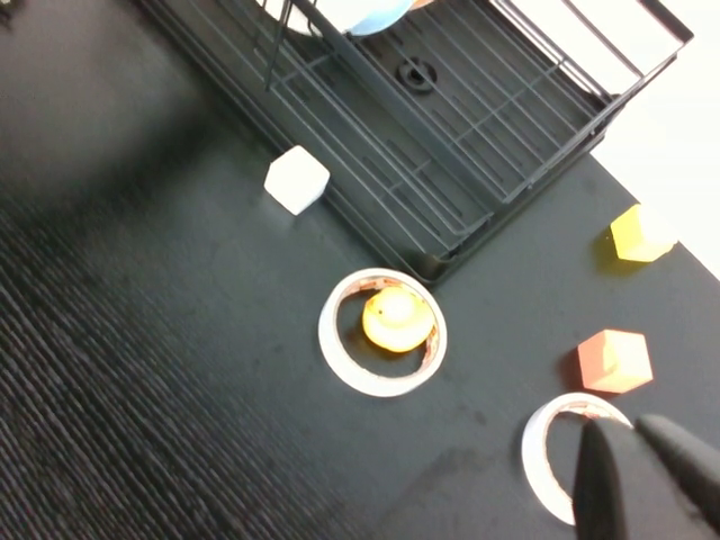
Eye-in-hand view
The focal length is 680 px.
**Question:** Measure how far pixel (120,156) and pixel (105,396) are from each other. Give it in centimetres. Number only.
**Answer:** 17.9

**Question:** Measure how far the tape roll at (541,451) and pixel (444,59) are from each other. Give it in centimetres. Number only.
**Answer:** 36.8

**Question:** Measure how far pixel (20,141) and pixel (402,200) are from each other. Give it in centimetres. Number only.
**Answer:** 27.8

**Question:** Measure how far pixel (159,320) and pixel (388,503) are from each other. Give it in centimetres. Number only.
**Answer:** 19.6

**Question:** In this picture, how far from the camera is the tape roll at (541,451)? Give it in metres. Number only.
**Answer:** 0.487

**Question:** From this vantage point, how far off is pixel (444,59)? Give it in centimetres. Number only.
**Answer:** 64.2

